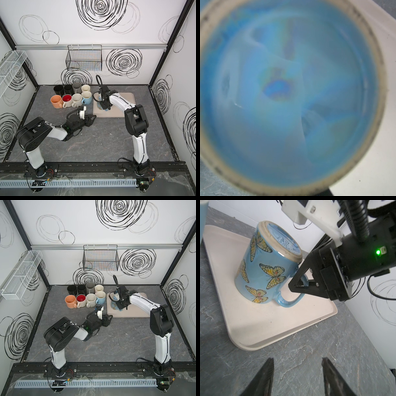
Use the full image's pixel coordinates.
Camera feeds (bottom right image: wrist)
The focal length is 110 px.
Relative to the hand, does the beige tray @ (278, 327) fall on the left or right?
left
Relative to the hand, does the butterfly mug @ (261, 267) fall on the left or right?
left
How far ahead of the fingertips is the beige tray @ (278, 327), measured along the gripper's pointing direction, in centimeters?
11.2
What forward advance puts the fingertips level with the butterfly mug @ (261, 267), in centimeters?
10.5
